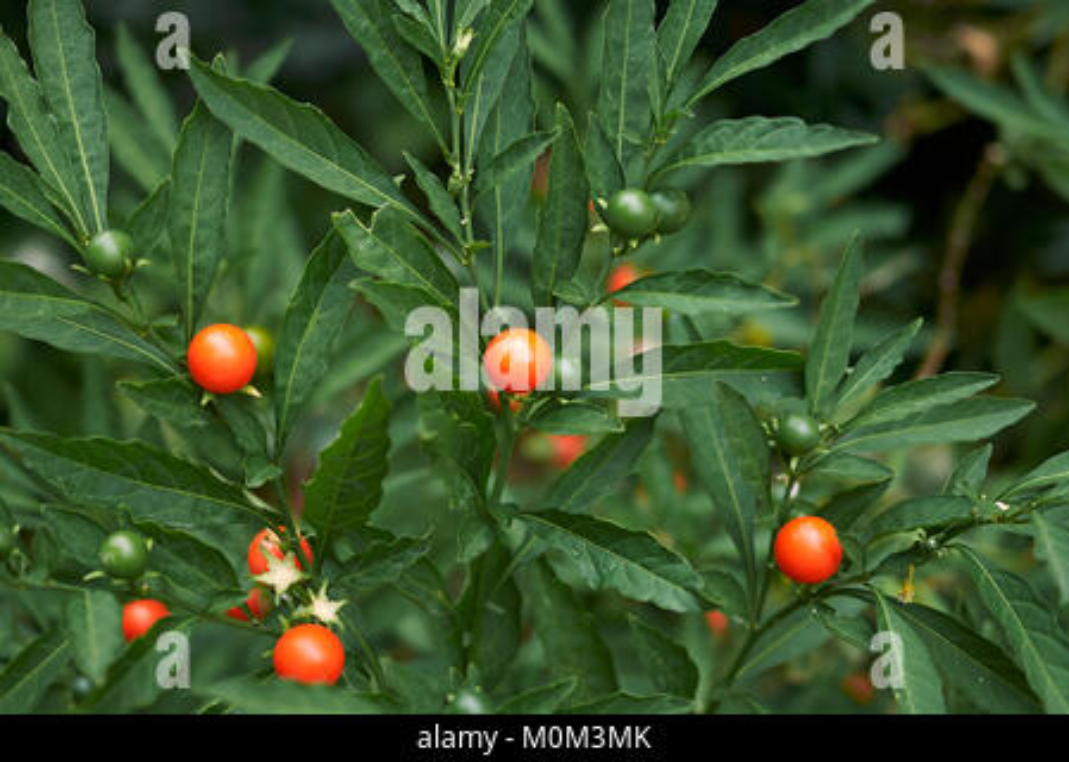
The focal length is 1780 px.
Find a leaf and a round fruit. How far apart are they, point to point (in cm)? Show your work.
Leaf: pixel (198, 208), depth ~ 38.2 cm
Round fruit: pixel (222, 358), depth ~ 38.0 cm
Offset in the image plane ~ 3.3 cm
Depth offset = 38.2 - 38.0 = 0.2 cm
Straight-line distance = sqrt(offset in the image plane**2 + depth offset**2) = sqrt(3.3**2 + 0.2**2) = 3.3 cm
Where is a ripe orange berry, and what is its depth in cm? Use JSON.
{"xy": [517, 360], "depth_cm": 36.3}
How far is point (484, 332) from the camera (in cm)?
37.6
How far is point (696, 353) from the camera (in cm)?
37.3
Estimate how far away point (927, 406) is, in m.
0.381
